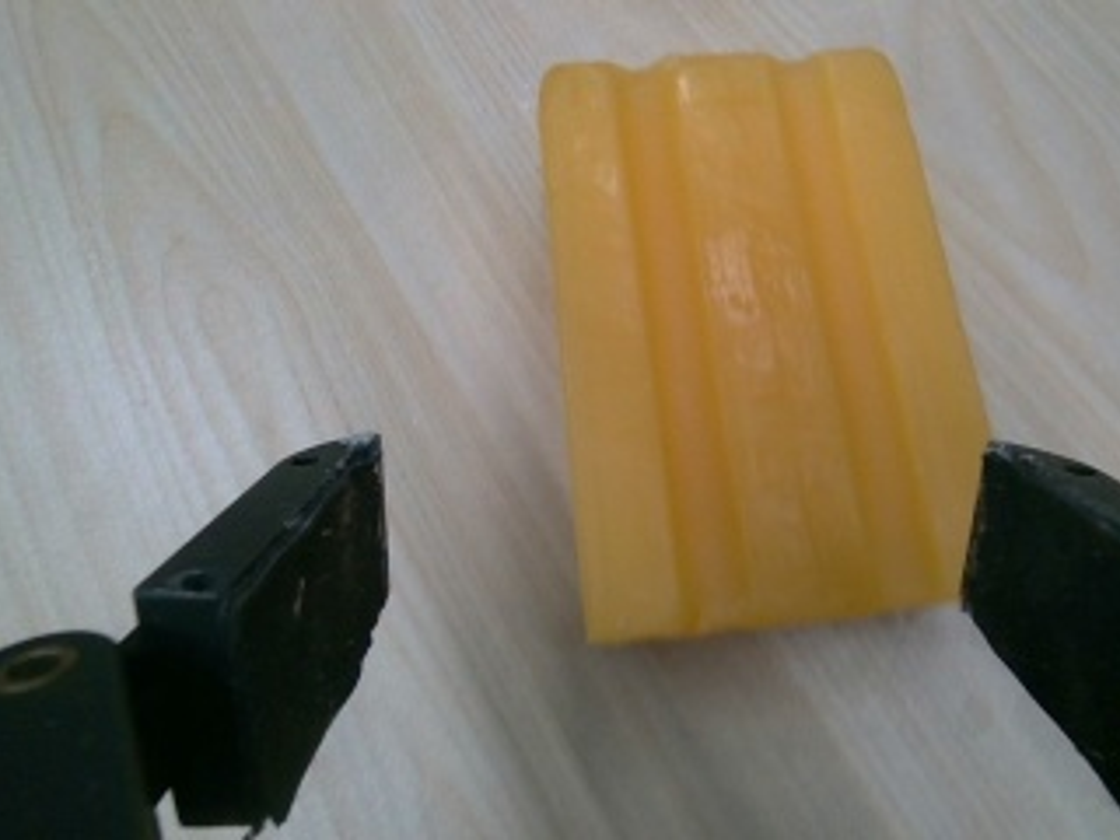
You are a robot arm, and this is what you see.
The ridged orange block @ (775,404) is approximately 7 cm in width.
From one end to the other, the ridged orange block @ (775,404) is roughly 10 cm.
